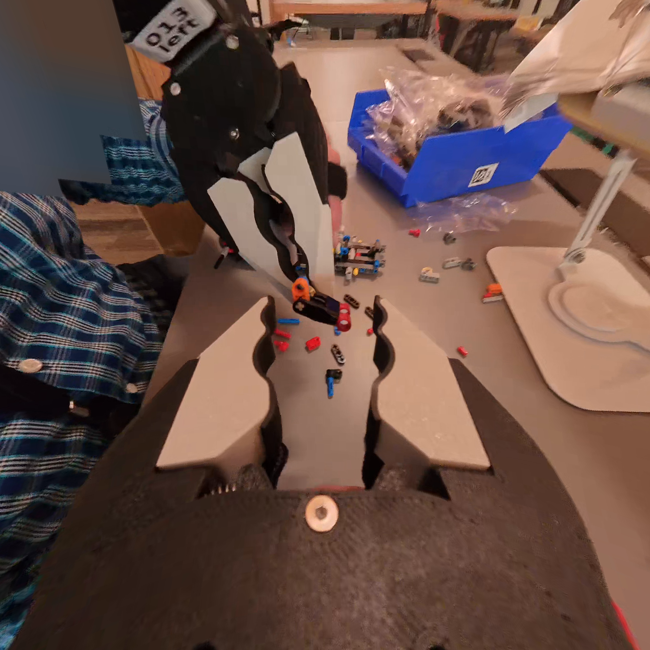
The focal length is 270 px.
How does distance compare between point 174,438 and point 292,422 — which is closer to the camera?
point 174,438

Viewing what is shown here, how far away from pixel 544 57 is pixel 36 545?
0.61 m

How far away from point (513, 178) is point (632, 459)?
0.45m

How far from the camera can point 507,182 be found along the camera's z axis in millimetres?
475

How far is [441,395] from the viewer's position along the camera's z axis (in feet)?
0.26

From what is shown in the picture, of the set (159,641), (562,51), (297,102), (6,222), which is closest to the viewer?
(159,641)

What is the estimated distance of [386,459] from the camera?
74 millimetres

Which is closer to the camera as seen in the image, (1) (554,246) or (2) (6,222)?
(2) (6,222)

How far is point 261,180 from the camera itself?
0.17 m

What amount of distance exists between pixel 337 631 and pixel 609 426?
31.5cm

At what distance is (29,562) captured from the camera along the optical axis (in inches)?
7.18

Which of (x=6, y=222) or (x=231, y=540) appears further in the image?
(x=6, y=222)

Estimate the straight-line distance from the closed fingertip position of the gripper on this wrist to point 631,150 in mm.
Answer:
274

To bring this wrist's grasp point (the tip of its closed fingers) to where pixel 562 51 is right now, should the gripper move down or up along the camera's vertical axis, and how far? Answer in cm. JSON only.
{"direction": "up", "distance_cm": 25.4}

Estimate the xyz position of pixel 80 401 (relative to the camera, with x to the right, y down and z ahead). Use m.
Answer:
(-0.176, 0.055, 0.196)

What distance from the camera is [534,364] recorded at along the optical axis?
0.885 feet

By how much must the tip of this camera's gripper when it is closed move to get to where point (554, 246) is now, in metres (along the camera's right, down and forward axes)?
(0.318, -0.093, 0.226)

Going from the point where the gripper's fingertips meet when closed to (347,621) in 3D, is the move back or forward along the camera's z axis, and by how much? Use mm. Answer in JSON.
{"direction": "back", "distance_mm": 114}

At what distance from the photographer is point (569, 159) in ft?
1.77

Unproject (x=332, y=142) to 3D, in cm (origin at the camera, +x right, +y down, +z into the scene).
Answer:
(1.7, -39.5, 59.1)

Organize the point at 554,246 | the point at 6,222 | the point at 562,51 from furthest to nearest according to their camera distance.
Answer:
1. the point at 554,246
2. the point at 562,51
3. the point at 6,222

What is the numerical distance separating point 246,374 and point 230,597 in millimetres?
52

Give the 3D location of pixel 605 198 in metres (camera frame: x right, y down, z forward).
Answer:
(0.279, -0.126, 0.272)

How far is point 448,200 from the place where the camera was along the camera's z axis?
441mm

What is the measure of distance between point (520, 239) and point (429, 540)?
0.46 m

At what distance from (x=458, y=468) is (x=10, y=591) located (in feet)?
1.00

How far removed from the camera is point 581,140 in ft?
1.94
